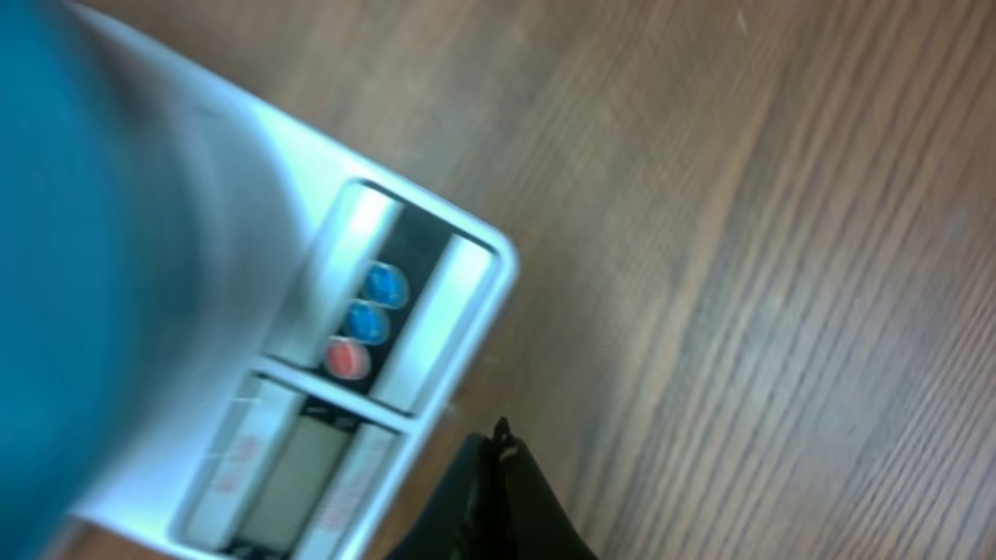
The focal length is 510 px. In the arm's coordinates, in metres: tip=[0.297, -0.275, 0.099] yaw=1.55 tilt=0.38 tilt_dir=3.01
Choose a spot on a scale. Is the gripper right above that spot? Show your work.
Scale: at (358, 277)
Where the gripper would land: (485, 349)
Gap right in the image: about -0.044 m
Gap up in the image: about 0.028 m
Image right, in the arm's axes = (cos(yaw), sin(yaw)) = (cos(1.55), sin(1.55)) = (0.021, 1.000)
Image up, in the arm's axes = (-sin(yaw), cos(yaw)) = (-1.000, 0.021)
Move = gap right * image right + gap up * image up = -0.044 * (0.021, 1.000) + 0.028 * (-1.000, 0.021) = (-0.029, -0.043) m
Goal = tip + move = (0.297, -0.275) + (-0.029, -0.043) = (0.268, -0.318) m
Length of the move = sqrt((-0.029)^2 + (-0.043)^2) = 0.052 m
Lined up (within 0.02 m)? 0.052 >= 0.02, so no
